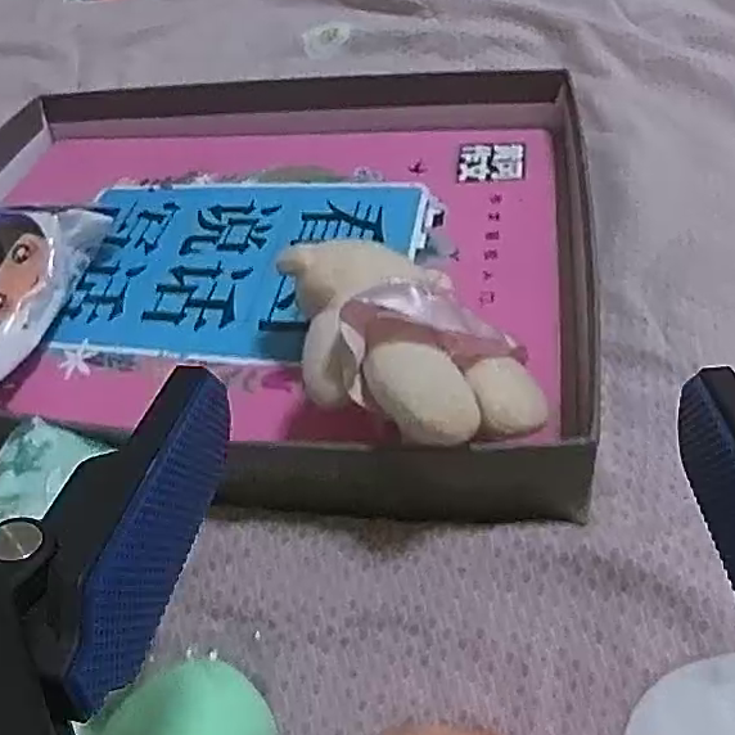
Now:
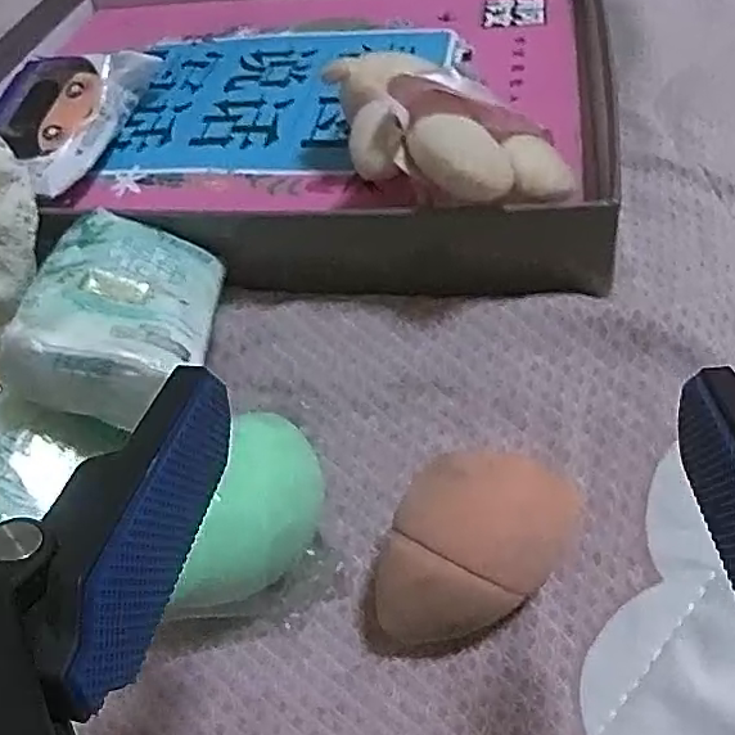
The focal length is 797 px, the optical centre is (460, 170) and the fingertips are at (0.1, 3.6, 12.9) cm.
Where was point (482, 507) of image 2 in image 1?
out of view
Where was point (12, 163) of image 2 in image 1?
out of view
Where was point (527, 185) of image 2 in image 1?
[495, 422]
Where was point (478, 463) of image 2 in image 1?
out of view
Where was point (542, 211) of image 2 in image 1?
[512, 448]
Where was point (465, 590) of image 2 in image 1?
out of view
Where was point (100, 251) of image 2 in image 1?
[36, 484]
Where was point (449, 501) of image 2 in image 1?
out of view
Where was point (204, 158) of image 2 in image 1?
[156, 338]
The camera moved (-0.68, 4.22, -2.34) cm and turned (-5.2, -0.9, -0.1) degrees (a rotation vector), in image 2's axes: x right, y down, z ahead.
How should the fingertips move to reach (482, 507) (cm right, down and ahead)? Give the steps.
Match in image 1: out of view, so can't triangulate
Estimated depth ≈ 16.3 cm
Right of the camera ≈ 0.5 cm
Down from the camera ≈ 7.3 cm
From the fingertips = (right, down, depth) - fingertips = (0.5, 7.3, 16.3) - (0.1, 3.6, 12.9) = (0.4, 3.7, 3.4) cm
Between the fingers? no
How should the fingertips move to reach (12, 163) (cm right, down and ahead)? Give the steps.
Match in image 1: out of view, so can't triangulate
Estimated depth ≈ 21.2 cm
Right of the camera ≈ -13.5 cm
Down from the camera ≈ -0.2 cm
From the fingertips = (right, down, depth) - fingertips = (-13.5, -0.2, 21.2) - (0.1, 3.6, 12.9) = (-13.6, -3.8, 8.3) cm
Between the fingers? no
